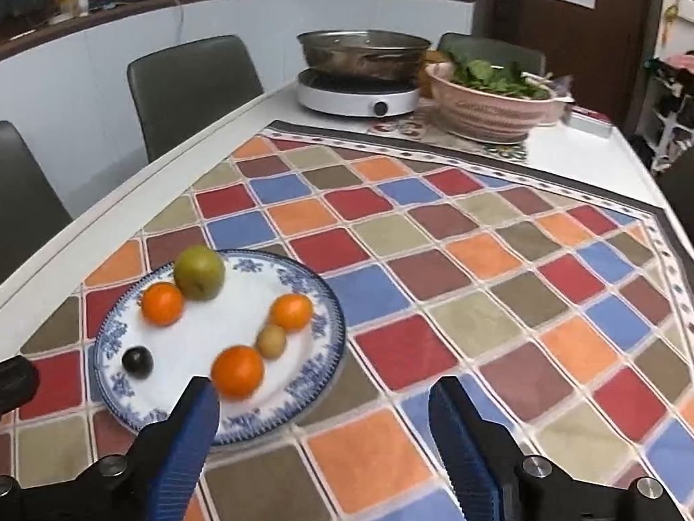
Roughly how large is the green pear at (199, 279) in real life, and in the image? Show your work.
True size ~ 5.1 cm
Endpoints: (199, 245), (199, 302)
Size in pixels = 302 - 245 = 57 px
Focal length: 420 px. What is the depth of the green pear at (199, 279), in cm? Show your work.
Depth = focal length * true size / size in pixels = 420 * 5.1 / 57 = 37.6 cm
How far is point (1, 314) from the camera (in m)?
0.356
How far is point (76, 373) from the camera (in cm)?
30.8
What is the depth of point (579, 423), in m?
0.270
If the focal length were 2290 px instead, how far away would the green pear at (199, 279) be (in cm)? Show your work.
Depth = focal length * true size / size in pixels = 2290 * 5.1 / 57 = 204.9 cm
